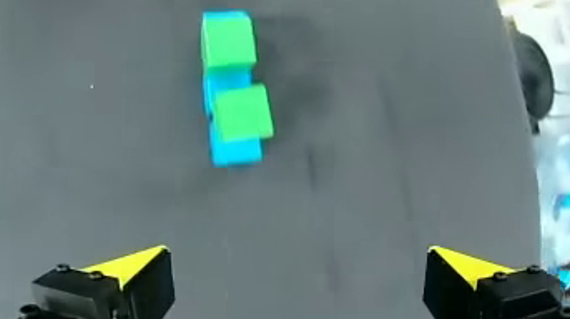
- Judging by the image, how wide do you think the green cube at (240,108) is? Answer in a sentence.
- A grasp on the green cube at (240,108) requires a jaw opening of about 3.2cm.
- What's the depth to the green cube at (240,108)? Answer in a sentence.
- Judging by eye, the green cube at (240,108) is 20.1cm from the camera.
